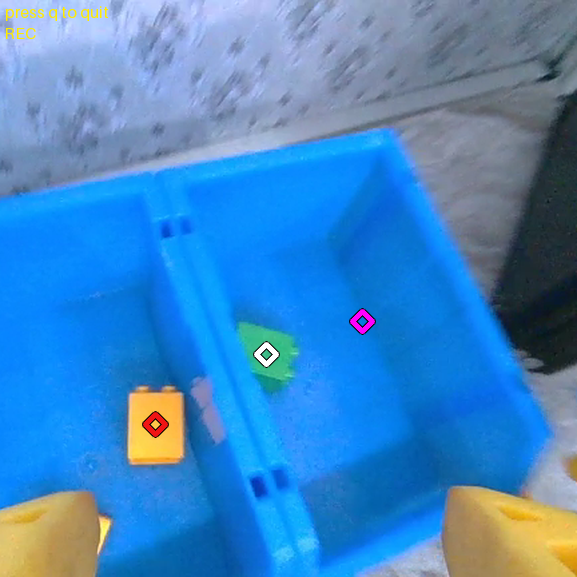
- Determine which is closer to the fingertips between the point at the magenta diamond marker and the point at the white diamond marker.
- Should be the point at the white diamond marker.
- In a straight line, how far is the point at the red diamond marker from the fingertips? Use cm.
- My estimate: 22.6 centimeters.
